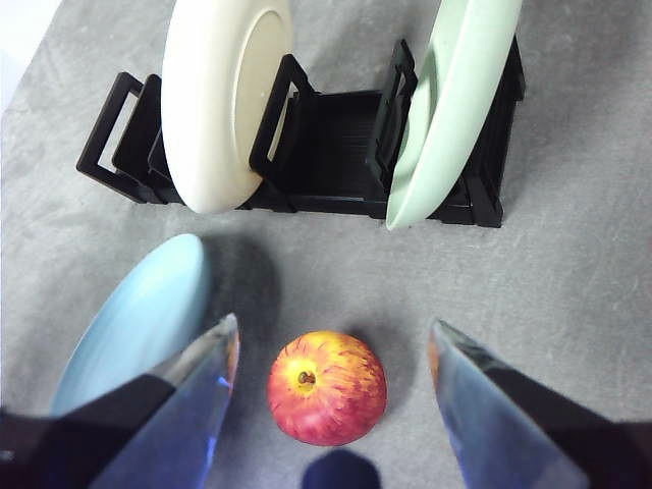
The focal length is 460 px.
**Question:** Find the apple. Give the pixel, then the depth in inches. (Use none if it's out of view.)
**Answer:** column 326, row 388, 10.6 inches

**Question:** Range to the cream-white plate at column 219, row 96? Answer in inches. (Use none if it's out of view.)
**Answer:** I'd estimate 11.1 inches.

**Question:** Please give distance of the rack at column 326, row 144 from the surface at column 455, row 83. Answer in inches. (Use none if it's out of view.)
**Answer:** It comes to 9.4 inches.

